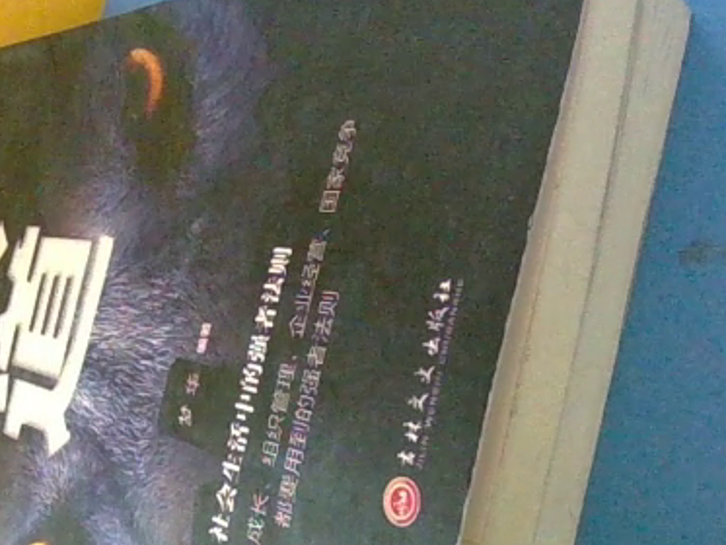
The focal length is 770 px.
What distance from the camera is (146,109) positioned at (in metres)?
0.159

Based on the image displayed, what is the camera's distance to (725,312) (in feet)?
0.355

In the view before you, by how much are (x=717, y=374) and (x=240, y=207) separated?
0.079 m

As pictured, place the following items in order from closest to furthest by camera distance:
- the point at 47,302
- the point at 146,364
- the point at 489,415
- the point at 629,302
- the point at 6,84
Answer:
the point at 489,415
the point at 629,302
the point at 146,364
the point at 47,302
the point at 6,84

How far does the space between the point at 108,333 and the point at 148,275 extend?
1.6cm

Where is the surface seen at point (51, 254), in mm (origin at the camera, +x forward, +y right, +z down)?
(173, -70, -4)

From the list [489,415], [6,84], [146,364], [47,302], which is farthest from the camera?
[6,84]

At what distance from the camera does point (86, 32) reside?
0.186 m

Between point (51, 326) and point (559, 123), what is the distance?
4.72 inches

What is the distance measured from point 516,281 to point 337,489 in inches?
1.47

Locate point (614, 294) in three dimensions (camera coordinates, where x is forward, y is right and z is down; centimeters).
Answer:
(11.3, 3.7, 0.3)

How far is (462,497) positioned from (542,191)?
3.8 cm

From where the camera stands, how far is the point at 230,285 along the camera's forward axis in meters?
0.129

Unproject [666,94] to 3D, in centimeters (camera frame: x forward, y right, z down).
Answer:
(11.9, 4.6, -2.7)

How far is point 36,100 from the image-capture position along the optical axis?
0.642ft

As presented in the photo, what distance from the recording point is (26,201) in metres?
0.187

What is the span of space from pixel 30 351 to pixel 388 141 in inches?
4.09

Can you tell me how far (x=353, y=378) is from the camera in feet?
0.348

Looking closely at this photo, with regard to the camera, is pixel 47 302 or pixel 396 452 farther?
pixel 47 302

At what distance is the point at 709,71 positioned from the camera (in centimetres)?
12.1

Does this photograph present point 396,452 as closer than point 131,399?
Yes

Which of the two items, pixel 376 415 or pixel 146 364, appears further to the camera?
pixel 146 364

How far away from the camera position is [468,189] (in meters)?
0.101
